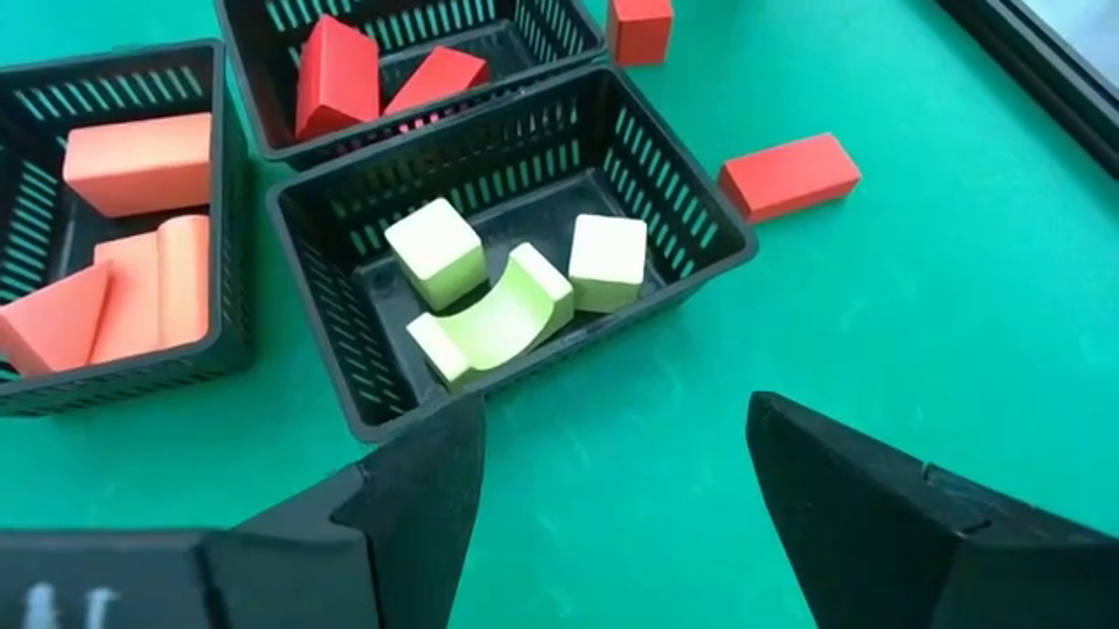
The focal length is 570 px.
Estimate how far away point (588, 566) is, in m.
0.21
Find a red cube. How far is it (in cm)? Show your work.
Pixel: (340, 63)
Edge pixels: (299, 78), (378, 78)
Size in pixels = 378 - 299 = 79 px
Physical size: about 3.7 cm
Distance = focal length * physical size / size in pixels = 570 * 3.7 / 79 = 26.7 cm
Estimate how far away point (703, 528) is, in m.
0.21
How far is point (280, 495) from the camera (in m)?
0.21
